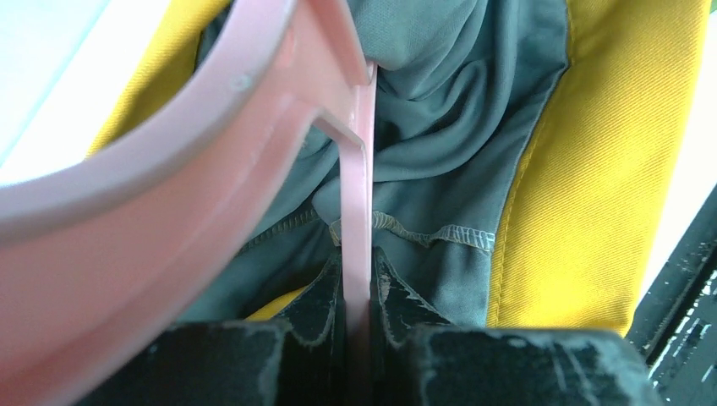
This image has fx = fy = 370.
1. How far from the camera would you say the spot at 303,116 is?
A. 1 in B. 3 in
B
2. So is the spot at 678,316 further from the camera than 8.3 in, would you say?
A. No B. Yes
B
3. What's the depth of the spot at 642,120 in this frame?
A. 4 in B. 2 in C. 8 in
A
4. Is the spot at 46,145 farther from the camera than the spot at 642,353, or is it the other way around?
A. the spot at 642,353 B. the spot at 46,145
B
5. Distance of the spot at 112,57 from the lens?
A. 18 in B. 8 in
A
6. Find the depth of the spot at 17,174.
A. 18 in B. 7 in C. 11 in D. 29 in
A
